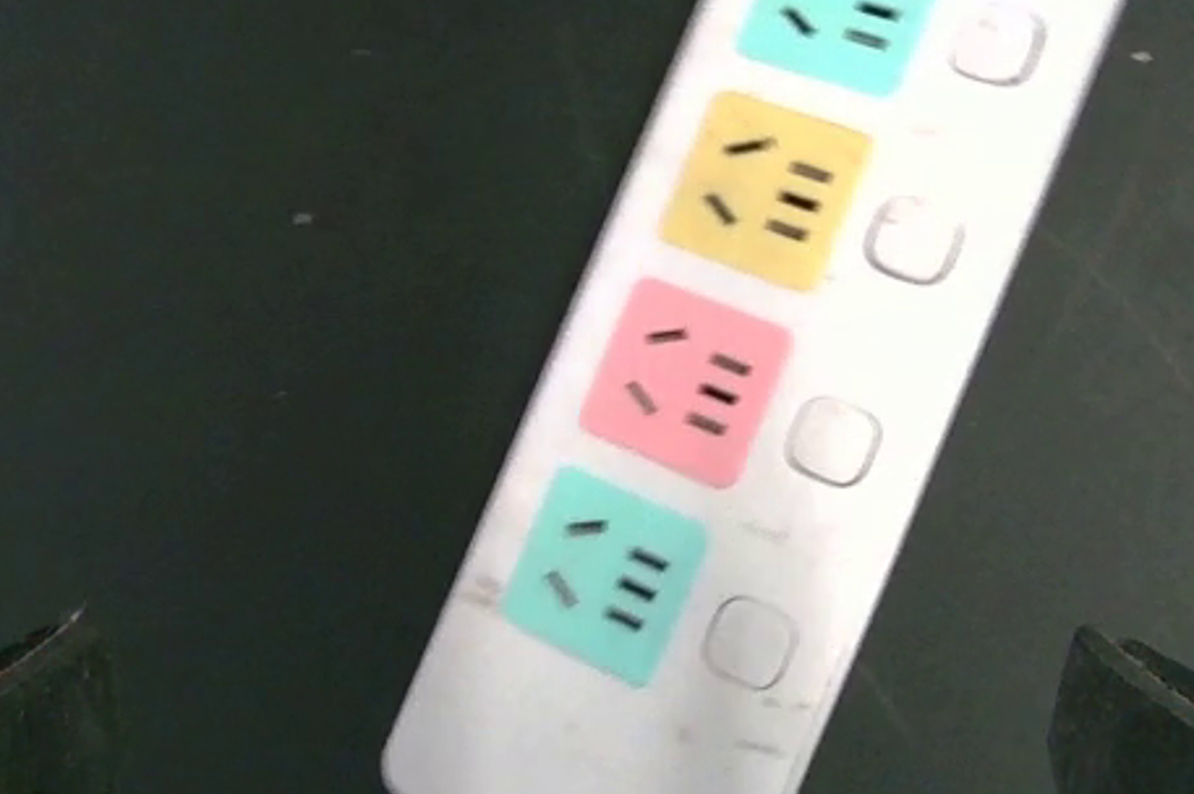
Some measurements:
1. How far away does the yellow outlet at pixel (769, 181) sit from the point where this was shot in m? Use a full sentence.
The estimated depth of the yellow outlet at pixel (769, 181) from the camera is 0.207 m.
2. Does the white square button at pixel (832, 437) surpass 0.038 m in width?
no
3. how wide the socket at pixel (688, 377) is in m? Use a full sentence.
A gripper closing on the socket at pixel (688, 377) needs an opening of about 0.034 m.
